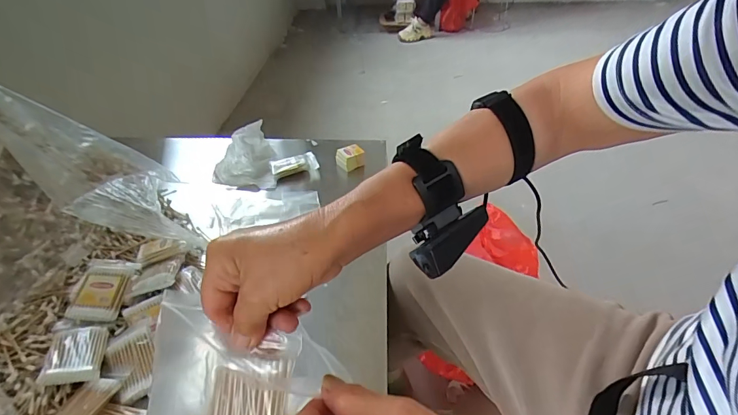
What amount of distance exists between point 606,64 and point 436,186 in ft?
0.48

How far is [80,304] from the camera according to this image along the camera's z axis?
1.702 ft

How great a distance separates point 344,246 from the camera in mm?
272

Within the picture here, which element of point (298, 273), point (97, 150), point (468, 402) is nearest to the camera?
point (298, 273)

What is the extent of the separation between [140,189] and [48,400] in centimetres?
28.4

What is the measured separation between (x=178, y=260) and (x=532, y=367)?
0.49 m

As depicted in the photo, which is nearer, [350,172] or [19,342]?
[19,342]

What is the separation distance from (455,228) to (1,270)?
1.929 ft

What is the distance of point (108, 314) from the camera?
1.712 ft

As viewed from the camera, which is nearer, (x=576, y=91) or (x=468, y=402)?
(x=576, y=91)

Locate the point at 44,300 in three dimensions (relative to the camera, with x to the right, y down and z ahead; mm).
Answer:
(-426, 123, 540)

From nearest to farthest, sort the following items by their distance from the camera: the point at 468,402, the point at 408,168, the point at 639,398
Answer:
the point at 408,168, the point at 639,398, the point at 468,402

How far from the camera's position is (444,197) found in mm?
308

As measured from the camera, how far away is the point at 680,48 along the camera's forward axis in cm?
24.1

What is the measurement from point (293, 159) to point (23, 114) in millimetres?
423

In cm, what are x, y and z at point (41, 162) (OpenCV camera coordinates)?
(-46.6, -6.4, 58.6)

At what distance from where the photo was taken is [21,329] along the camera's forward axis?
19.50 inches

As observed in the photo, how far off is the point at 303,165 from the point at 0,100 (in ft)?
1.54

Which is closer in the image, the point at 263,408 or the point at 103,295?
the point at 263,408

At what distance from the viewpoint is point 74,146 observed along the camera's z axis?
64.2cm

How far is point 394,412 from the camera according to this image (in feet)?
0.75

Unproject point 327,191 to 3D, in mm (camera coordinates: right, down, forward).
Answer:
(-84, -33, 832)

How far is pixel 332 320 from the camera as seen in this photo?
21.91 inches
